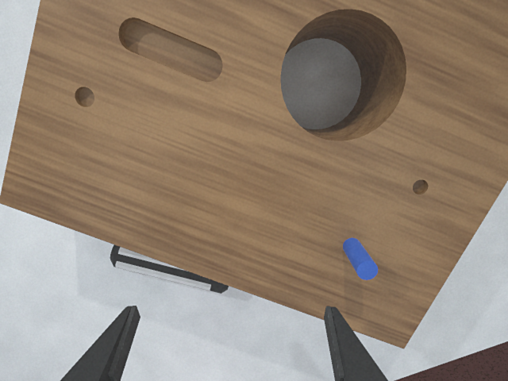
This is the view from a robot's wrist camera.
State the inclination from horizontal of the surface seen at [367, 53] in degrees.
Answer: 90
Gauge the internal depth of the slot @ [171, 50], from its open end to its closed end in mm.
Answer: 6
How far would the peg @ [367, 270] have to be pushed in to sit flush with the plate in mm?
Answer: 21
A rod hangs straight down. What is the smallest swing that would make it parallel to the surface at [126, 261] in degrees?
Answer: 81
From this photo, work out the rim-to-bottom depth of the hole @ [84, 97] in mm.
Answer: 3
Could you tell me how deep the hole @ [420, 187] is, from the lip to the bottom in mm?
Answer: 3
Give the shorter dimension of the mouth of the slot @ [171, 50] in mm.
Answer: 12
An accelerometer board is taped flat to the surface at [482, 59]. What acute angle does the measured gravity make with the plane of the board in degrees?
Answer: 90
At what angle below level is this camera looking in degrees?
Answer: 75
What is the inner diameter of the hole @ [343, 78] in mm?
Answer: 47
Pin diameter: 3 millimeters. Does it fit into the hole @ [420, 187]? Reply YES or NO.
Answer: YES
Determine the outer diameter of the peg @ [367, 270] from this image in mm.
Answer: 8
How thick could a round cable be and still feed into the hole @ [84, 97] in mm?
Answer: 8
